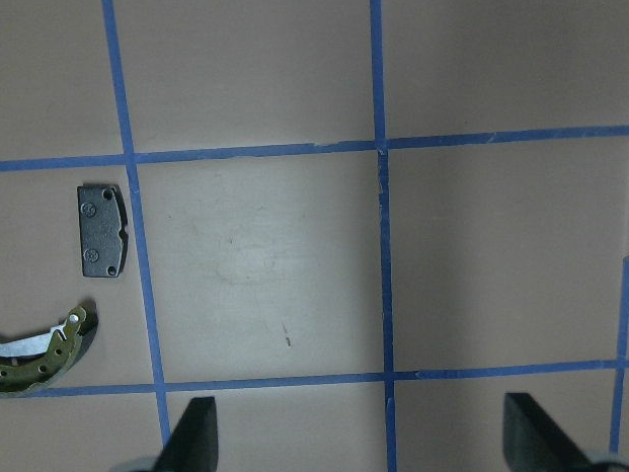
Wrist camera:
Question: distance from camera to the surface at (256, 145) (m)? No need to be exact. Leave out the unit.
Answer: 0.45

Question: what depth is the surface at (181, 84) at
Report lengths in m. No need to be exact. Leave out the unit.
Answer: 0.44

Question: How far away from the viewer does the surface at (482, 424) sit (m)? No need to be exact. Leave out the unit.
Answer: 0.50

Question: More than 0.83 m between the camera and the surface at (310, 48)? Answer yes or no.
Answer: No.

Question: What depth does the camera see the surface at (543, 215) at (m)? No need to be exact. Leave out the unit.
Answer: 0.45

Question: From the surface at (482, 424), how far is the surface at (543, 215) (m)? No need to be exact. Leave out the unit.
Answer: 0.23

